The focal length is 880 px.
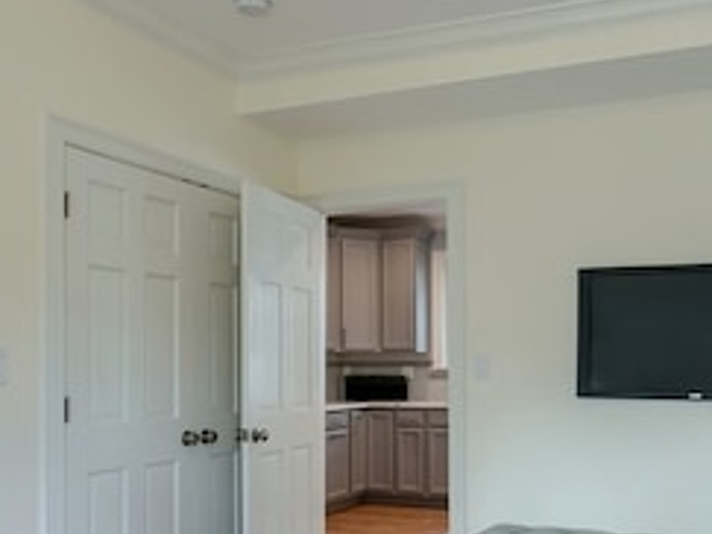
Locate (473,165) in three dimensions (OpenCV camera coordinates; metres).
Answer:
(0.58, -0.47, 4.28)

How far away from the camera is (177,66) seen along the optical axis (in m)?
3.86

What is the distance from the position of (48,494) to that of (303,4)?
6.57 feet

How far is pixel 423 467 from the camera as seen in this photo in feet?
24.3

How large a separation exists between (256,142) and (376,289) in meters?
3.74

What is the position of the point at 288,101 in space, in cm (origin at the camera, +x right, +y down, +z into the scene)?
(-28, -72, 413)

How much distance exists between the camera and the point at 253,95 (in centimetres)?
422

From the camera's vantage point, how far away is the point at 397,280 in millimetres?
7955

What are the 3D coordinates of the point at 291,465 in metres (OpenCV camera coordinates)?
(-0.29, 0.93, 4.10)

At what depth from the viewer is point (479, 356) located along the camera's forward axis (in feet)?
13.7

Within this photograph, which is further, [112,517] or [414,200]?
[414,200]

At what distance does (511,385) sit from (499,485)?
0.48m

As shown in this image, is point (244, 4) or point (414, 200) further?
point (414, 200)

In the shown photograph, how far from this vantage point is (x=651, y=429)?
3.76 metres

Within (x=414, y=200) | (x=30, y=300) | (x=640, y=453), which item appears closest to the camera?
(x=30, y=300)

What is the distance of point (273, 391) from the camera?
3992 millimetres

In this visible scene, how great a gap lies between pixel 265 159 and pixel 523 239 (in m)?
1.32

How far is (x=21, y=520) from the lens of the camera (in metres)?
2.97

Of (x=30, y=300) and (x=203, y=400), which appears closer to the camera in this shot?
(x=30, y=300)

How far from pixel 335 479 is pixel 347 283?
1.76 m

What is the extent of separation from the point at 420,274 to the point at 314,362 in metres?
3.63

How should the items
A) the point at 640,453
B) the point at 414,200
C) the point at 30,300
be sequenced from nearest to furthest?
the point at 30,300
the point at 640,453
the point at 414,200

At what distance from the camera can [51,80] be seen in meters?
3.26
